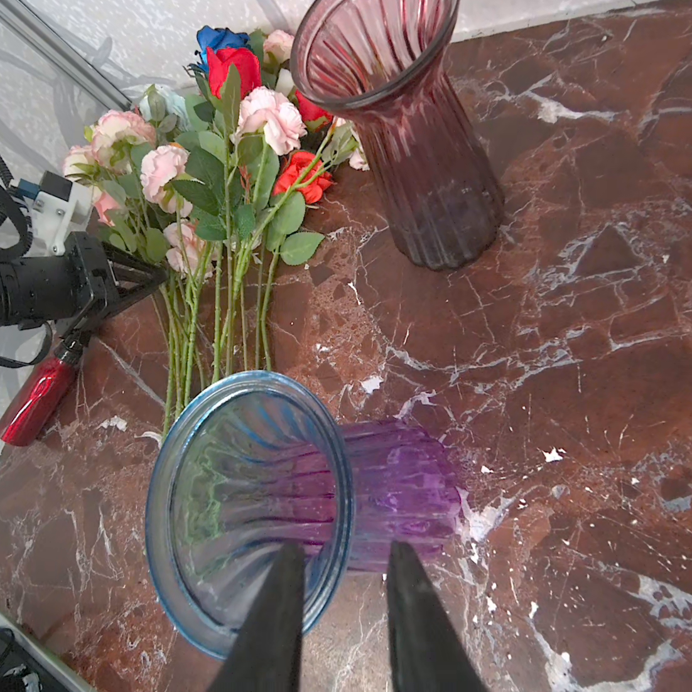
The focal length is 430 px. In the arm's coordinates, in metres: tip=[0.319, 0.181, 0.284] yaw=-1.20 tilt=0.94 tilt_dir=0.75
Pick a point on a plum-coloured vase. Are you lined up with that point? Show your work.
Plum-coloured vase: at (424, 154)
Going straight down, the gripper lands at: (497, 516)
Error right in the picture ≈ 0.002 m
Error up in the picture ≈ 0.205 m
Picture right, in the arm's axes = (cos(yaw), sin(yaw)) = (cos(-1.20), sin(-1.20)) = (0.362, -0.932)
Picture up, in the arm's axes = (-sin(yaw), cos(yaw)) = (0.932, 0.362)
Move = error right × picture right + error up × picture up = 0.002 × (0.362, -0.932) + 0.205 × (0.932, 0.362) = (0.192, 0.072) m
Goal = tip + move = (0.319, 0.181) + (0.192, 0.072) = (0.511, 0.253) m
Distance to move = √(0.192² + 0.072²) = 0.205 m
Lined up (within 0.02 m)? 0.205 ≥ 0.02, so no
